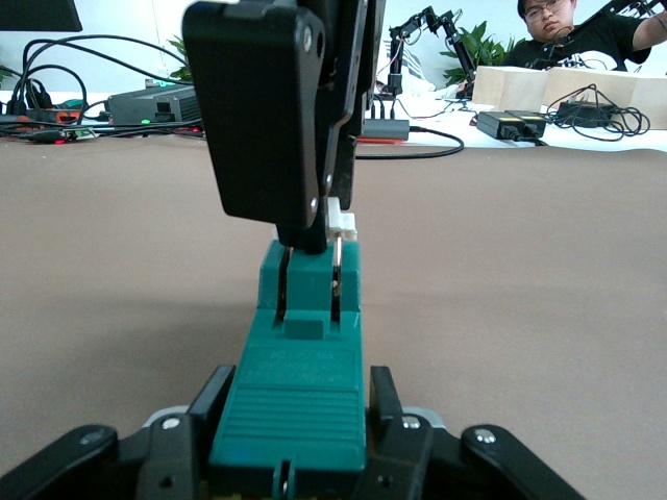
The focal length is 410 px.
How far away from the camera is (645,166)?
0.495 metres

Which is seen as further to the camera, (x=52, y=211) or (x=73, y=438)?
(x=52, y=211)

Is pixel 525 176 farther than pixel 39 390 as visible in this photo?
Yes

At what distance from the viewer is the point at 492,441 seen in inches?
4.10

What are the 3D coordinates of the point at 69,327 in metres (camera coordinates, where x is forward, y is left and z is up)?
(0.205, 0.137, -0.037)

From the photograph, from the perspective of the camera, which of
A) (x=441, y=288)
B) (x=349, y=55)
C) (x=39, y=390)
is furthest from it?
(x=441, y=288)

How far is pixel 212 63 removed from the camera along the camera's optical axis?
106mm

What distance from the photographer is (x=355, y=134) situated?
19.1cm

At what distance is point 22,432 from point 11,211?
0.270m

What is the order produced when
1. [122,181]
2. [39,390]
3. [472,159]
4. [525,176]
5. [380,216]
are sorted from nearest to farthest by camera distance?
1. [39,390]
2. [380,216]
3. [122,181]
4. [525,176]
5. [472,159]

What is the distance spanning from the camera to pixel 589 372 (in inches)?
7.08

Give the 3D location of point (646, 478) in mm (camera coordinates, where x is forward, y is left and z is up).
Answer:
(136, -105, -76)

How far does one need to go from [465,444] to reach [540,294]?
0.523 feet

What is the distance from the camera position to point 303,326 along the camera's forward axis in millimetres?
150

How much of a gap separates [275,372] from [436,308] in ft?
0.382

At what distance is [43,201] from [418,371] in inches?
14.56

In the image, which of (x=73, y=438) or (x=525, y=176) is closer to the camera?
(x=73, y=438)

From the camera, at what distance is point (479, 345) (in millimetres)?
196

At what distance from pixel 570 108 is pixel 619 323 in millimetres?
717

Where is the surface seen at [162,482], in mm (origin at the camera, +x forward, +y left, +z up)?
(84, 37, -48)

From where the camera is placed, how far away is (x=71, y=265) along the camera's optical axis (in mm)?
262

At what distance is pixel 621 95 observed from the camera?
0.750 meters

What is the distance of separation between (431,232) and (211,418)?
0.754ft
